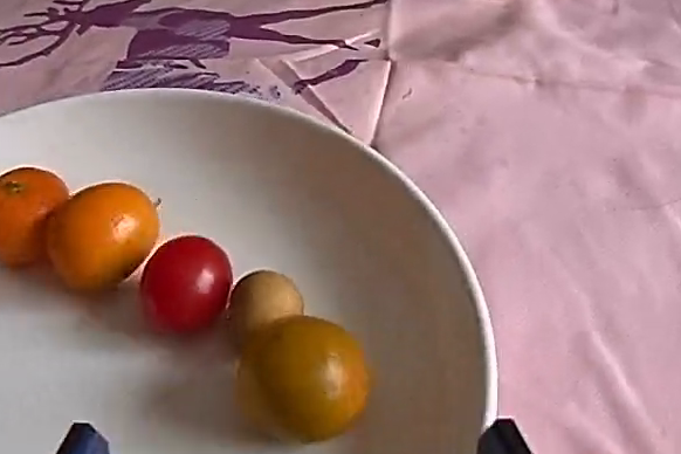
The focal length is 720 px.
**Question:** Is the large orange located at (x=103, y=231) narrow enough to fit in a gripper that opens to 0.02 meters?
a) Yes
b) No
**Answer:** b)

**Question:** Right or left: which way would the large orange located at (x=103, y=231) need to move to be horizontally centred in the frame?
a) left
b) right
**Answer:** b)

